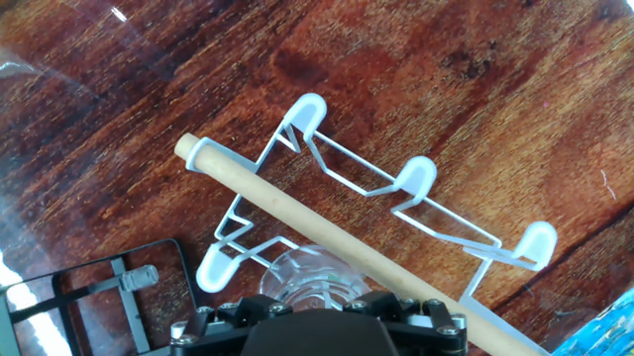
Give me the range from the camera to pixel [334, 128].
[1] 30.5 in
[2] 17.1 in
[2]
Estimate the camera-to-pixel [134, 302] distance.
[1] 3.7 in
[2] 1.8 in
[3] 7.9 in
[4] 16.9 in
[4]
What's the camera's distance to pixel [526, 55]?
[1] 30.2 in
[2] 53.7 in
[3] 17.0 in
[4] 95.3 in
[3]
